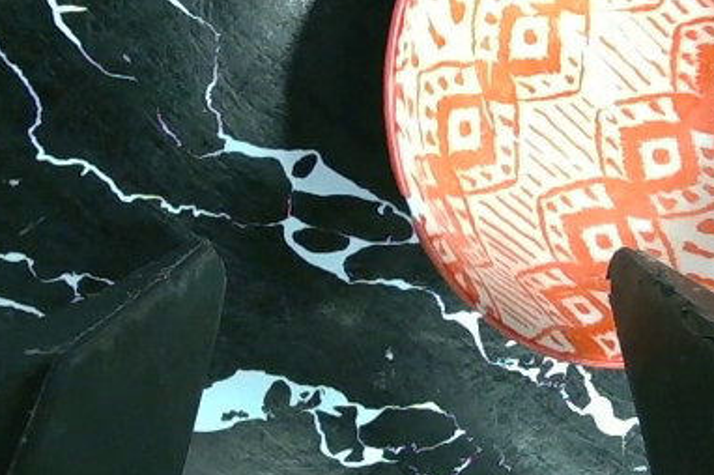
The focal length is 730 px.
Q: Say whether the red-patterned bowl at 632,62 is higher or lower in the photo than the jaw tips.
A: higher
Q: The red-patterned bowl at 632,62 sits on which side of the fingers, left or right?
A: right
